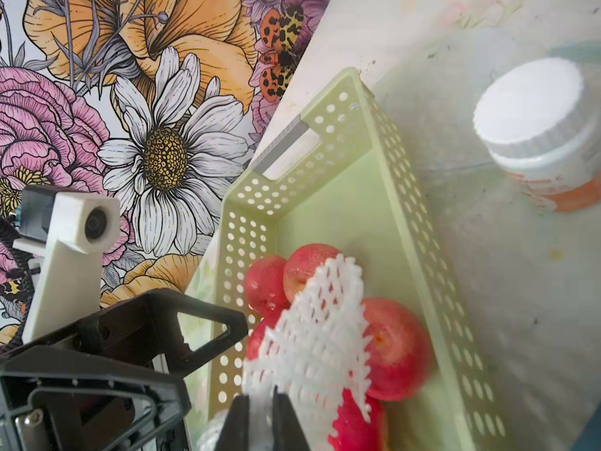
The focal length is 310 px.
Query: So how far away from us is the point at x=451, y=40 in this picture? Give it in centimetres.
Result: I'd estimate 31.7 cm.
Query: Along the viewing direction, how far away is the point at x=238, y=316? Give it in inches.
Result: It's about 8.9 in away.
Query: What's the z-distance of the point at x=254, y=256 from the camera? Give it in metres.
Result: I'd estimate 0.374 m.
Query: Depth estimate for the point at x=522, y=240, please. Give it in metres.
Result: About 0.217 m from the camera.
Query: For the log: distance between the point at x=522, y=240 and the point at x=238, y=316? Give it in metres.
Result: approx 0.193 m
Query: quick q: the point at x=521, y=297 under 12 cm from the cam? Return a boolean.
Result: false
